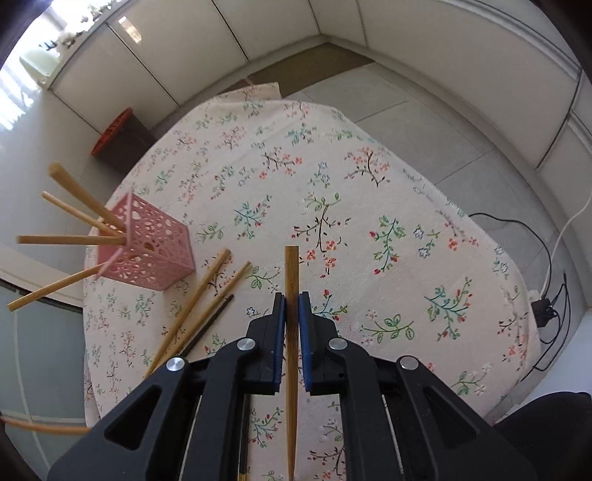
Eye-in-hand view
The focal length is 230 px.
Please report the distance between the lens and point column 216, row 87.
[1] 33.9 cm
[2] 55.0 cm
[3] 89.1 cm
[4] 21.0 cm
[3] 89.1 cm
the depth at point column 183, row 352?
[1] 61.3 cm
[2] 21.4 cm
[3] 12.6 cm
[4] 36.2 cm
[2] 21.4 cm
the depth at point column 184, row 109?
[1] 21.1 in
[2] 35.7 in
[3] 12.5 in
[2] 35.7 in
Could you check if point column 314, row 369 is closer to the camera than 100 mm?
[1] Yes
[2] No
[1] Yes
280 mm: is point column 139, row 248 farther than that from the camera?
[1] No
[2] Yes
[1] No
